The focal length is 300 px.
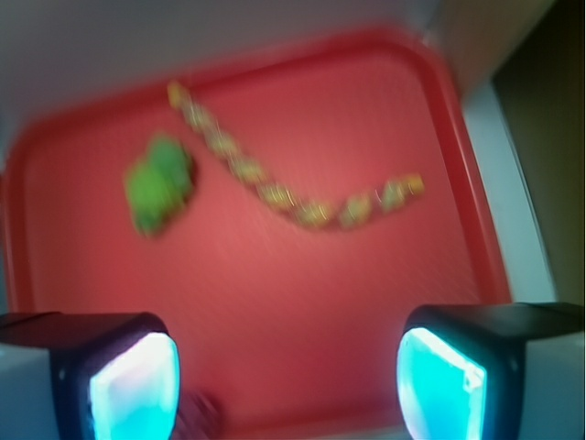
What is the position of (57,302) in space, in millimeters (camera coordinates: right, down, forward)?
(-213, 76, 277)

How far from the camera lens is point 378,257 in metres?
0.24

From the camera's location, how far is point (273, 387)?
240mm

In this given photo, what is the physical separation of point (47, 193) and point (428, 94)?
1.199ft

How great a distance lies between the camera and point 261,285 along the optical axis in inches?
9.78

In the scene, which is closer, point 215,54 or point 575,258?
point 575,258

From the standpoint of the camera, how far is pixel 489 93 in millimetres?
238

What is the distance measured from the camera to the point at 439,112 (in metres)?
0.24

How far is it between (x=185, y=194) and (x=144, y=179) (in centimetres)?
4.1

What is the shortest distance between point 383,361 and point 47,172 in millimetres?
357

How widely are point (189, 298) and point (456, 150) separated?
250 mm

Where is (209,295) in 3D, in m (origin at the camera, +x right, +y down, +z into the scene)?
(-0.058, 0.060, 0.254)

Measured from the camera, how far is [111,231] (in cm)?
27.3

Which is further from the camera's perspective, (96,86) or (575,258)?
(96,86)

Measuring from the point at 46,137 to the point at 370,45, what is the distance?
32.3 centimetres

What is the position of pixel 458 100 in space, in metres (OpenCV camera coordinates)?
(0.146, -0.100, 0.235)

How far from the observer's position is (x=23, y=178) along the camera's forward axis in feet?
0.96

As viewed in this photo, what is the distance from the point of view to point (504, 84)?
0.23 meters

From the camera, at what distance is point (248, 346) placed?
0.25 meters

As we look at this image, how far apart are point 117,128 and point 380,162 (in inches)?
9.57
